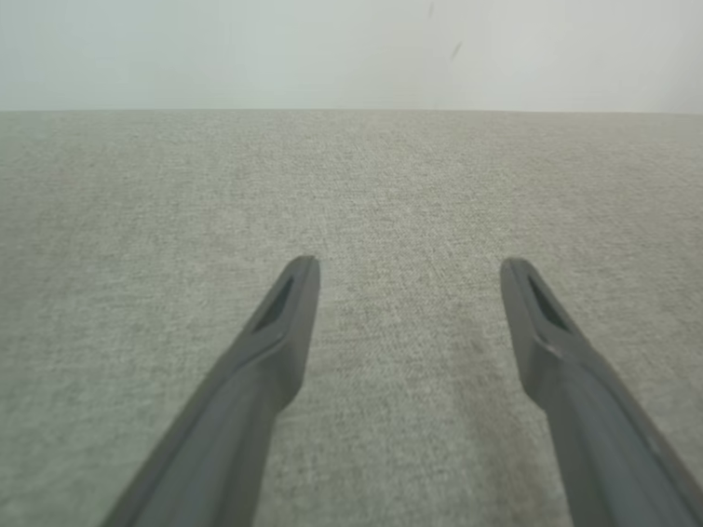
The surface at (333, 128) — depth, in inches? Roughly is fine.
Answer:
The depth is 9 inches.
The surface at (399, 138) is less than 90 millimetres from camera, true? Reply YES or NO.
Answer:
NO
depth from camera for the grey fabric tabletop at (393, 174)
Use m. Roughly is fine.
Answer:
Close to 0.19 metres.
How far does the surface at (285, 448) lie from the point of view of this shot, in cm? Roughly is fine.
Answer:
Somewhere near 10 centimetres.
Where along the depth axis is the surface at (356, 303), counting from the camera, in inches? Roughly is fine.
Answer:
I'd say 5 inches.
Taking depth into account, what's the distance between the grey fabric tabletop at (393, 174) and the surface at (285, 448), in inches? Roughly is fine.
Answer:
About 5 inches, straight-line.
